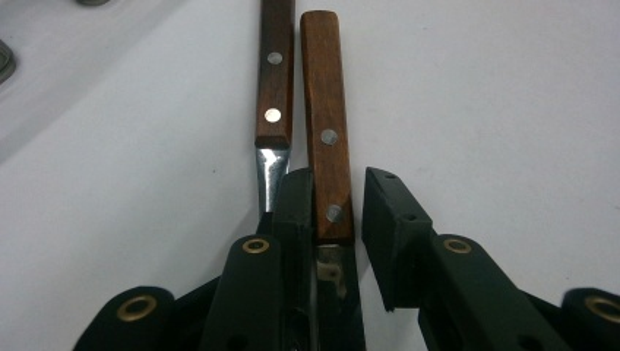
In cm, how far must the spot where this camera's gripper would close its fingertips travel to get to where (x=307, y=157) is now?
1.8

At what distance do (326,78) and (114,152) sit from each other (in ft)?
0.28

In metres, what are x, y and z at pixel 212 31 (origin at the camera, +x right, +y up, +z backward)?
(-0.044, 0.065, -0.143)

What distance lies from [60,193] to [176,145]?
0.141 feet

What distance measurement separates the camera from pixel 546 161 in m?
0.12

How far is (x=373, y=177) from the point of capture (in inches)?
3.50

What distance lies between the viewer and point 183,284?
10.2 centimetres

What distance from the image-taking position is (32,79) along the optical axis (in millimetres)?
131

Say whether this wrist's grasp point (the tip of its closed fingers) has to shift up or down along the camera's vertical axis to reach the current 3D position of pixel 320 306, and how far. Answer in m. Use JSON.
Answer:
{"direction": "down", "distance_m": 0.025}

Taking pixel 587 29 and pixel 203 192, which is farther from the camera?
pixel 587 29

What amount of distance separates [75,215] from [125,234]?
20 millimetres

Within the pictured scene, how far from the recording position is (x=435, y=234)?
7.1cm

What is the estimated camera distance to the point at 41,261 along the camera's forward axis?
4.09 inches

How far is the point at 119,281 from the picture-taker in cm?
10.2

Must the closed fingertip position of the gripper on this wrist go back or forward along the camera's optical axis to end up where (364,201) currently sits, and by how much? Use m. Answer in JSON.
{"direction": "back", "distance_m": 0.022}

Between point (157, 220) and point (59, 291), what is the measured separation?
0.04 metres

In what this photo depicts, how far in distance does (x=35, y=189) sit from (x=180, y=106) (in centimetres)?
5.9

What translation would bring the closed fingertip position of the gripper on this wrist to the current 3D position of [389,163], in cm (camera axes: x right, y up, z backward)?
(2.1, 1.2, -0.7)

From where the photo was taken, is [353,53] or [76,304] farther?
[353,53]

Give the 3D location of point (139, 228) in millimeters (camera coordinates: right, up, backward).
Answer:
(-59, -18, -109)

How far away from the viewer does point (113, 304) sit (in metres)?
0.05

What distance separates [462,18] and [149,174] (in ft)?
0.51

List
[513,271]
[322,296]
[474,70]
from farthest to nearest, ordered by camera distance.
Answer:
[474,70] > [513,271] > [322,296]

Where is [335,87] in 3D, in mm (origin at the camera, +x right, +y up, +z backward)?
(8, 29, -103)

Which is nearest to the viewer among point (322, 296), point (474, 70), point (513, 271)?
point (322, 296)

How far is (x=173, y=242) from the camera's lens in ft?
0.35

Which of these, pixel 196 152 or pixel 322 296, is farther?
pixel 196 152
